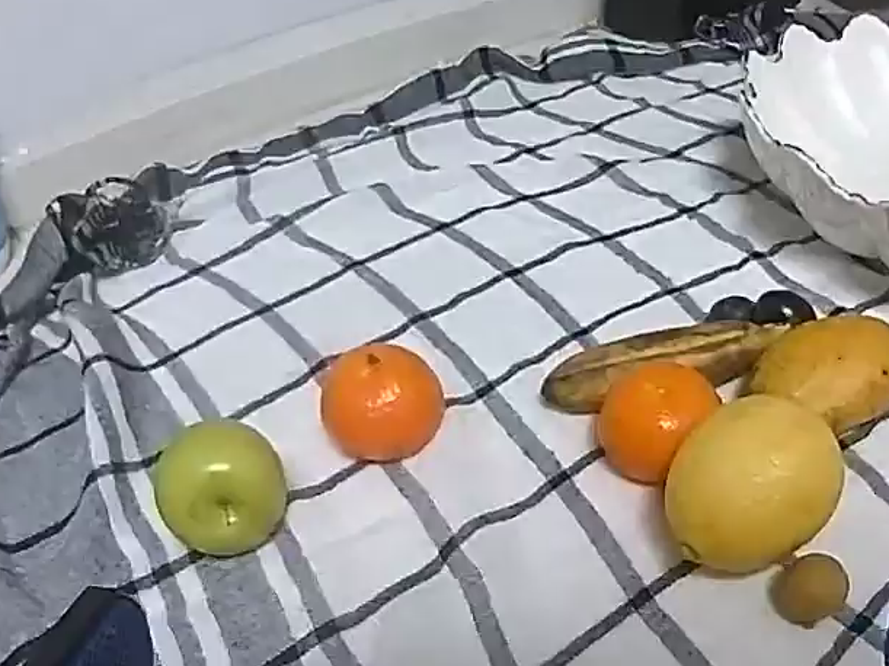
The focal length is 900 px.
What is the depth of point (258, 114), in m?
0.601
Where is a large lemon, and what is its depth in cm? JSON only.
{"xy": [755, 483], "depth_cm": 26.8}
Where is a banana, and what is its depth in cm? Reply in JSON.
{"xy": [608, 370], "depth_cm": 34.7}
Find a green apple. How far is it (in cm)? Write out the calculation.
Pixel: (220, 487)
Edge pixels: (198, 423), (242, 554)
Apparent size = √((242 − 198)² + (554 − 423)²) = 138 px
True size ≈ 4.9 cm
Depth = focal length × true size / apparent size = 900 × 4.9 / 138 = 32.0 cm
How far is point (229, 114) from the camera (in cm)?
58.8
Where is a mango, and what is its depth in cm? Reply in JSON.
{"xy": [831, 367], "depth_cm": 32.6}
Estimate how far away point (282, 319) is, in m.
0.428
